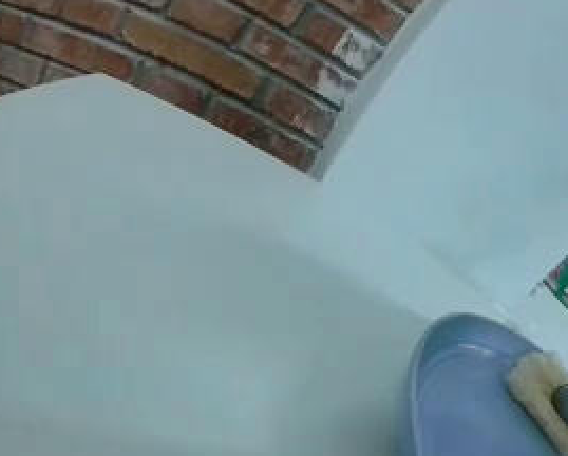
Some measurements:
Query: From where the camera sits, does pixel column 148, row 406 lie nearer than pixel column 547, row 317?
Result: Yes.
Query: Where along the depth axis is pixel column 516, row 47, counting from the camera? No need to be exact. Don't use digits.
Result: Twenty-seven centimetres.
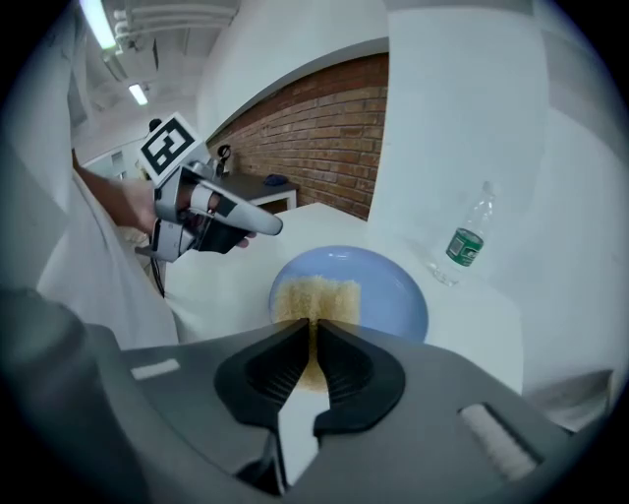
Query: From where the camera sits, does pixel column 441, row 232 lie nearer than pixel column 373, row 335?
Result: No.
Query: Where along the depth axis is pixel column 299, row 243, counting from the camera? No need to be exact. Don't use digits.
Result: Forty centimetres.
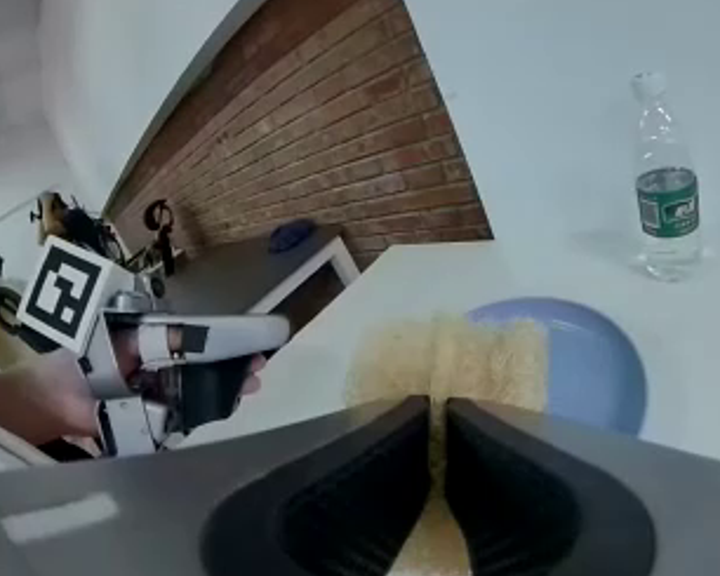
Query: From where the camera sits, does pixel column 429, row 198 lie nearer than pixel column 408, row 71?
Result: No.
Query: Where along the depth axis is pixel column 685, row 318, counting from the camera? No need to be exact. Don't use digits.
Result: Twenty-six centimetres.
